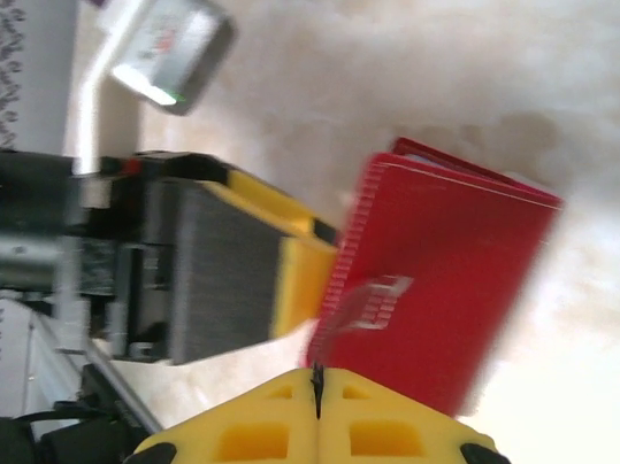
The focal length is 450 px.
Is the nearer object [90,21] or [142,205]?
[142,205]

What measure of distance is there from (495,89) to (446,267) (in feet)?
0.265

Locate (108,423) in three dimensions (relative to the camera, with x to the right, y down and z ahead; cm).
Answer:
(-17.8, 17.0, 40.4)

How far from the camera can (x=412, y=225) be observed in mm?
149

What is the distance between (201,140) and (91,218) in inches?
7.68

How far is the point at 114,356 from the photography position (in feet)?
0.496

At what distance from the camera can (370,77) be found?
0.742 ft

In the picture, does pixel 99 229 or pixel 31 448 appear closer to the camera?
pixel 99 229

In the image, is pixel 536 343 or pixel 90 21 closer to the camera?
pixel 536 343

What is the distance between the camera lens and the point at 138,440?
15.68 inches

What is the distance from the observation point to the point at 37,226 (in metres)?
0.164

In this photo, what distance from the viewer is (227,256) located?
0.469 ft

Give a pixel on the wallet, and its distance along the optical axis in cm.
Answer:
(444, 276), 15.8 cm

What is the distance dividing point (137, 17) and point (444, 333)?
0.512ft

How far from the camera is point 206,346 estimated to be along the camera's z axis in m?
0.148

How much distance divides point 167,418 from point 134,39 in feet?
1.040

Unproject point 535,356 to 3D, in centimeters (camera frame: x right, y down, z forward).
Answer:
(8.8, 4.9, 17.5)

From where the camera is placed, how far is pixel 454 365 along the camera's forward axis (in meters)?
0.173
